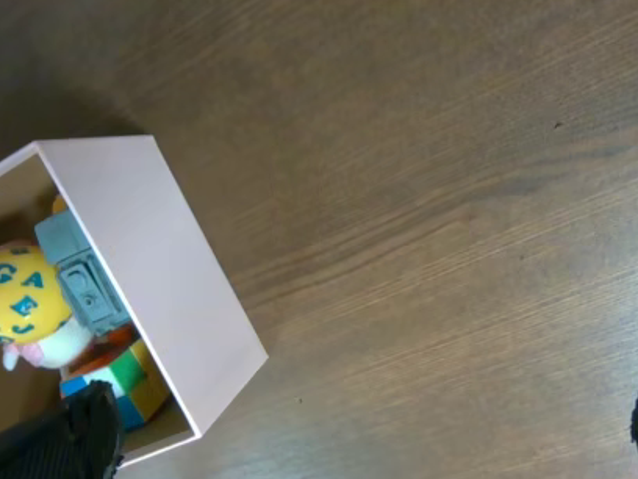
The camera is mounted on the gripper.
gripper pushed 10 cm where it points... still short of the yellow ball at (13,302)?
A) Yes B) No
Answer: A
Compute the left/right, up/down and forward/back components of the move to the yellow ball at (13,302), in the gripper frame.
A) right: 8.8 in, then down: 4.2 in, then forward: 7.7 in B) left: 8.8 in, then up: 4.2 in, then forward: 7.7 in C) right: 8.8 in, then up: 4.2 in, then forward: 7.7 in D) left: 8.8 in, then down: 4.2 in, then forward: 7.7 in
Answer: D
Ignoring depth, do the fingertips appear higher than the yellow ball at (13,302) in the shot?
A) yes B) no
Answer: B
